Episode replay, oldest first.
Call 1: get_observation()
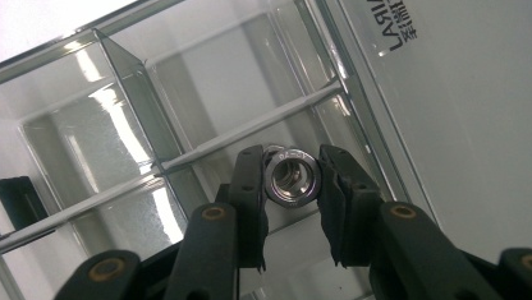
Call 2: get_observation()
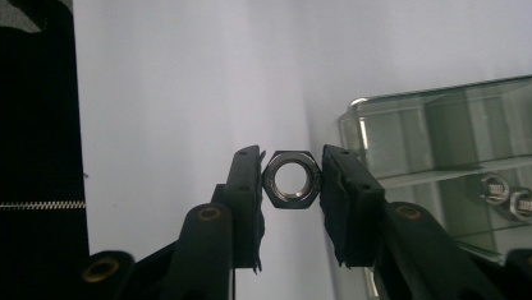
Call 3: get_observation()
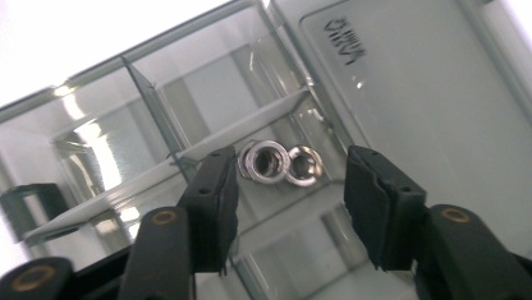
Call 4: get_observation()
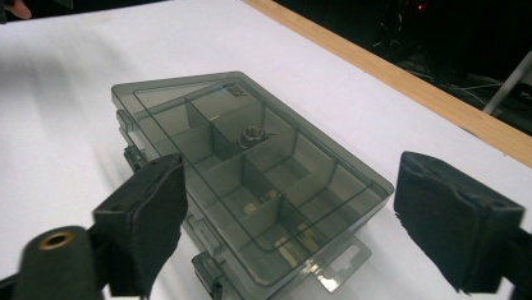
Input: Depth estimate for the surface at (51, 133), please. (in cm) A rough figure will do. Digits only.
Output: 28
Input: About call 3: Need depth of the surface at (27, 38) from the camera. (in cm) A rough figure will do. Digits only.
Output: 15
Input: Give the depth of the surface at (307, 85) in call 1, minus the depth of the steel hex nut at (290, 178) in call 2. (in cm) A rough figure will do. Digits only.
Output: -6
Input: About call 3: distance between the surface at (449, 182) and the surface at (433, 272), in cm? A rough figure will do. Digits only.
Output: 12
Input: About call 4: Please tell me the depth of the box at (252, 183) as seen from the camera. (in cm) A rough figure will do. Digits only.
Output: 24
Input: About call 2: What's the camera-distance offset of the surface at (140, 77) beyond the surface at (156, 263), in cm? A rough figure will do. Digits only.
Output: 12
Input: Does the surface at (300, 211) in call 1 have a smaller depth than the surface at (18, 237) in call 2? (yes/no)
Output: Yes
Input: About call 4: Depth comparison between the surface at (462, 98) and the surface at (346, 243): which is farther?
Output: surface at (462, 98)
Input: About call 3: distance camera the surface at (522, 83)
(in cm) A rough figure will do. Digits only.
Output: 17
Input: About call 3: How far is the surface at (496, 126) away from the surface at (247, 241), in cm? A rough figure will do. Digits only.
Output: 17
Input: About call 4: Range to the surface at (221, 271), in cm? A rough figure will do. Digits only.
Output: 16
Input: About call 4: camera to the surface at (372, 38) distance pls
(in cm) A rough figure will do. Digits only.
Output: 153
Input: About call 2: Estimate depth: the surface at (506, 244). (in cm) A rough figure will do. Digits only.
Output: 19
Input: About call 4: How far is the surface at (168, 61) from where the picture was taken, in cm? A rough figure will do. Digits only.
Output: 40
